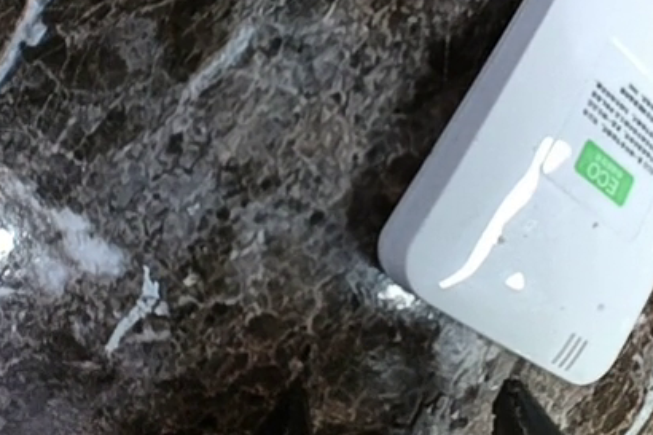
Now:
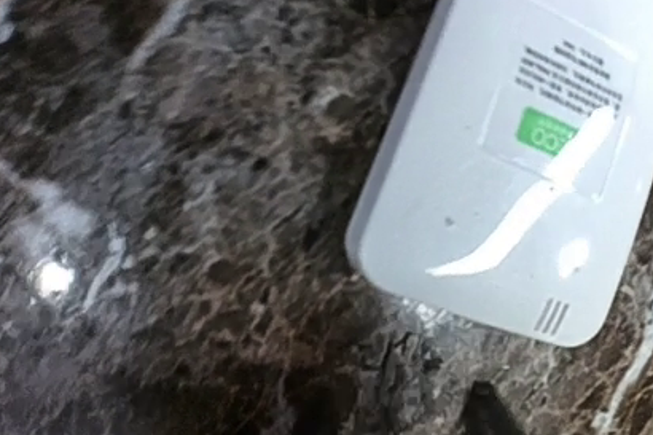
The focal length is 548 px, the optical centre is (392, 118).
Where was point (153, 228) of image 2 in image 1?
[193, 275]
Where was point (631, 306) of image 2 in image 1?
[639, 373]
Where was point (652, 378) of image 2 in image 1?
out of view
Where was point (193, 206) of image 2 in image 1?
[240, 255]
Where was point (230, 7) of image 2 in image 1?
[301, 44]
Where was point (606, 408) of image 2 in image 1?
out of view
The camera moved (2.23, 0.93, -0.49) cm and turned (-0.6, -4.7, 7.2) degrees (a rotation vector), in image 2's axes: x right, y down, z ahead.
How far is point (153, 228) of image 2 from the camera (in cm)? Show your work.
Match in image 1: (193, 275)
Lens distortion: too large to triangulate
Depth by eye ≈ 9.8 cm
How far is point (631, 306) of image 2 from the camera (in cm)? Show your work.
Match in image 1: (639, 373)
Lens distortion: too large to triangulate
Depth by eye ≈ 12.2 cm
